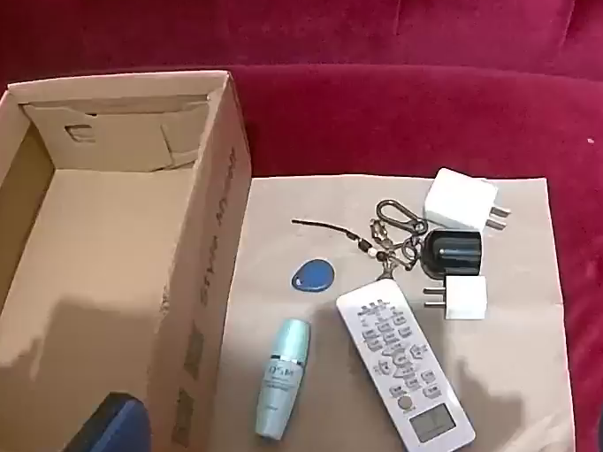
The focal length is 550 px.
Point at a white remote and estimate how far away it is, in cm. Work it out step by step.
Pixel: (402, 373)
Edges: (374, 386), (435, 355)
Apparent size = sqrt((435 - 374)**2 + (386 - 355)**2) = 68 px
Physical size ~ 4.8 cm
Depth = focal length * physical size / apparent size = 550 * 4.8 / 68 = 38.8 cm
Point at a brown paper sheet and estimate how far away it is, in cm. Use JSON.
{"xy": [522, 422], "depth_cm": 36.4}
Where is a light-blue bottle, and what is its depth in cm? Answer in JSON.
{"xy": [283, 378], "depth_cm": 36.0}
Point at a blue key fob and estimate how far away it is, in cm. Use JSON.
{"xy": [311, 278], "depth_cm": 42.1}
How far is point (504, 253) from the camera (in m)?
0.433
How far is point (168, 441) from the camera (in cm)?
27.9
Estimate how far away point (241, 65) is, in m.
0.577
